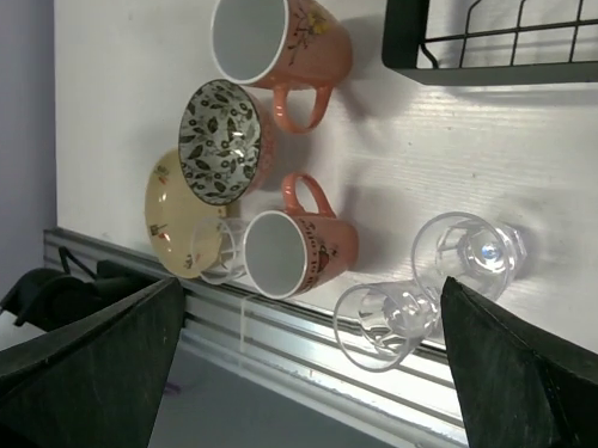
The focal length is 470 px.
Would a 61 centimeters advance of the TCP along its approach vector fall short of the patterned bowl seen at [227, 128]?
no

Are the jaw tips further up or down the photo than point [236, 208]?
down

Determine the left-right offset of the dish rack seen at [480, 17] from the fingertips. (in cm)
right: 11.3 centimeters

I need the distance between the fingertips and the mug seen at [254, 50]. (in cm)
28.8 centimeters

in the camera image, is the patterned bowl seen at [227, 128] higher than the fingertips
yes

